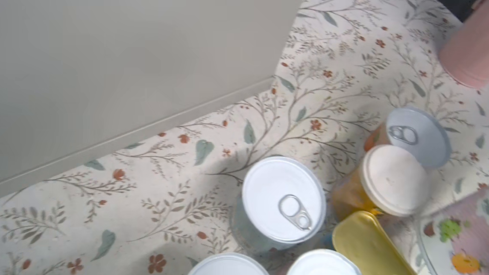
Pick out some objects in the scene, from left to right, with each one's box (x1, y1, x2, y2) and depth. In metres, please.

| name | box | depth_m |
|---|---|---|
| silver tin can | [231, 156, 326, 256] | 0.247 |
| orange jar with white lid | [330, 145, 430, 221] | 0.262 |

